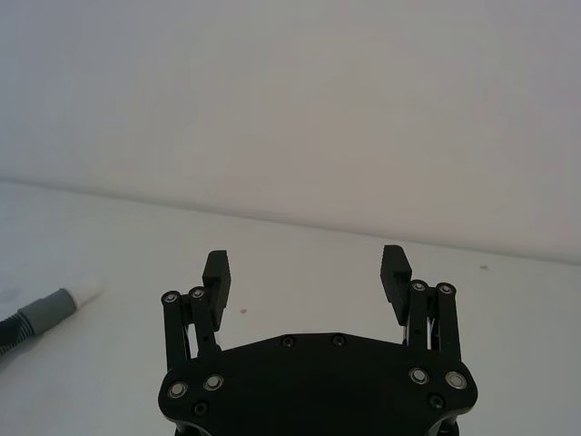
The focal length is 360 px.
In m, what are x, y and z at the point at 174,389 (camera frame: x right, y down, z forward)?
(-0.035, 0.051, 0.106)

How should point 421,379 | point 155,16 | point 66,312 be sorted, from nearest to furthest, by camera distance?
point 421,379 < point 66,312 < point 155,16

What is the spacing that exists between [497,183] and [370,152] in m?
0.158

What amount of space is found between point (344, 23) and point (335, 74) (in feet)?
0.177

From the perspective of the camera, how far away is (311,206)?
513mm

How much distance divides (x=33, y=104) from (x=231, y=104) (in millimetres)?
329

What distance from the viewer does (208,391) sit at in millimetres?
104

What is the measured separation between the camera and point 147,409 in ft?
0.905

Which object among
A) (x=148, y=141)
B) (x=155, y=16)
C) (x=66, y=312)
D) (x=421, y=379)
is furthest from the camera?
(x=148, y=141)

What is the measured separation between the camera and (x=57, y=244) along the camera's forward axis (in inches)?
18.07

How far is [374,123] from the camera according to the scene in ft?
1.413

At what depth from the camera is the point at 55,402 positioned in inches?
10.97

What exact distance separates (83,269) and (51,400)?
0.556 ft

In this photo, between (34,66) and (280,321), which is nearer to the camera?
(280,321)

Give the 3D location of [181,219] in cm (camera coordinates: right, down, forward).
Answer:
(-16.1, 0.2, 51.6)

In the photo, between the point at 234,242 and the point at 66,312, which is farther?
the point at 234,242

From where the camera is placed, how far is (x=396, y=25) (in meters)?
0.376

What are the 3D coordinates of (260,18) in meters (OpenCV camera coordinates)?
(-0.036, -0.227, 0.403)

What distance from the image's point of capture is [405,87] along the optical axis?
0.402 m

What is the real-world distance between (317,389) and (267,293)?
0.290 m

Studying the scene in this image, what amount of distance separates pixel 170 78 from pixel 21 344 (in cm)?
34.4

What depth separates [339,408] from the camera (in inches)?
3.85

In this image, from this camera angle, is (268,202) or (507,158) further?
(268,202)
